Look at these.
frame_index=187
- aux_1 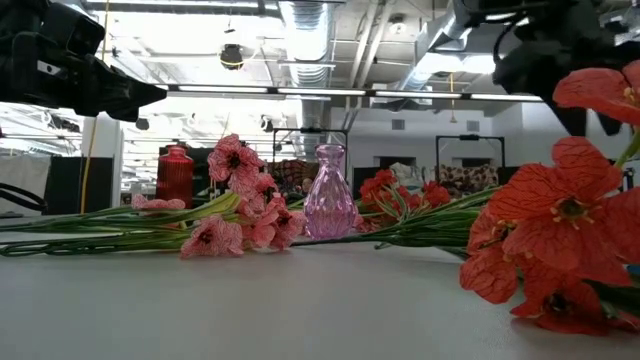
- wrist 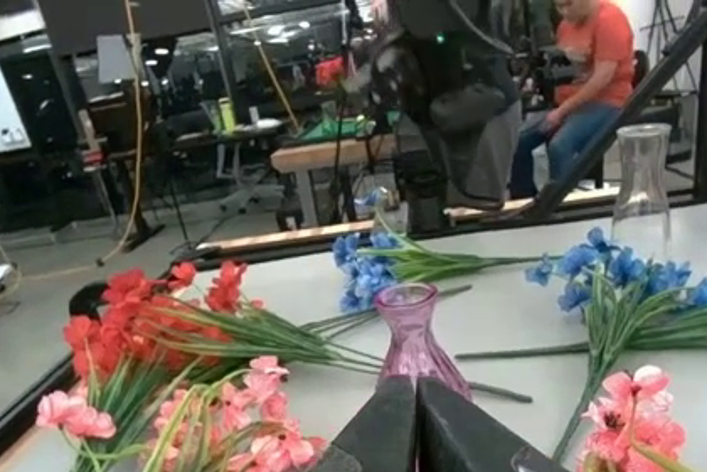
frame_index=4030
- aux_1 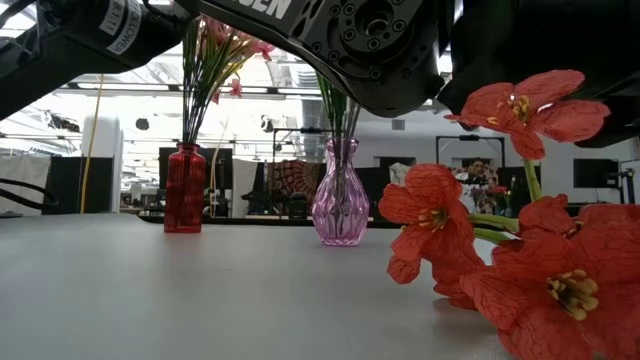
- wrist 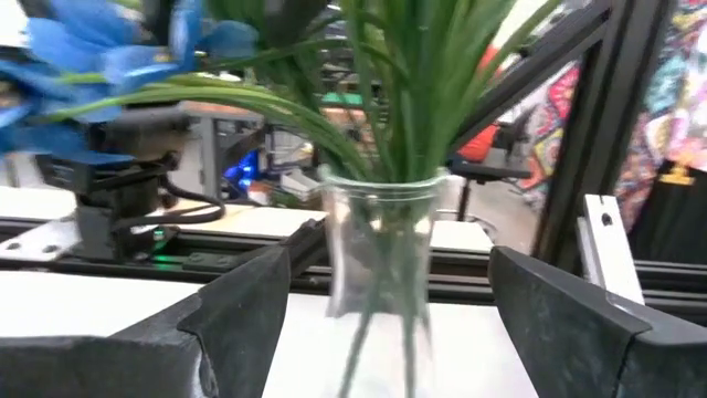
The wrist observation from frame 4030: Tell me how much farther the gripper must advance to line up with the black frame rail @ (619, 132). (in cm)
13.9
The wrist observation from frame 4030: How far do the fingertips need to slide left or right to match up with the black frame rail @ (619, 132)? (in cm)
16.1 right
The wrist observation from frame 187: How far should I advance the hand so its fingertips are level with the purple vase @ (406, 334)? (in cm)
19.5
